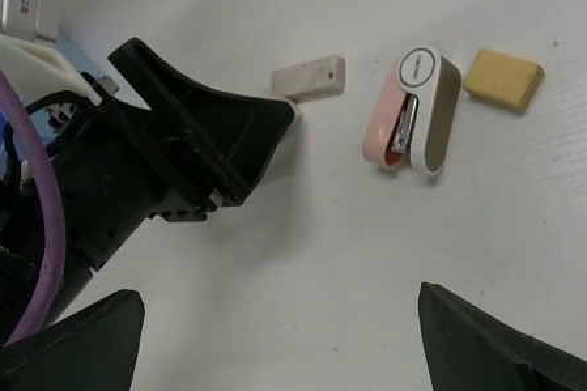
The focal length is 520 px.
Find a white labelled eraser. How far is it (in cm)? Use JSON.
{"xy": [319, 77], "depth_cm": 32.5}
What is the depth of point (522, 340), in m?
0.099
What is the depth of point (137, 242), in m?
0.453
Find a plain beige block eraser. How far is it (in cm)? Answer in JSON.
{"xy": [506, 80], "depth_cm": 25.0}
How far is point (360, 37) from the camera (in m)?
0.324
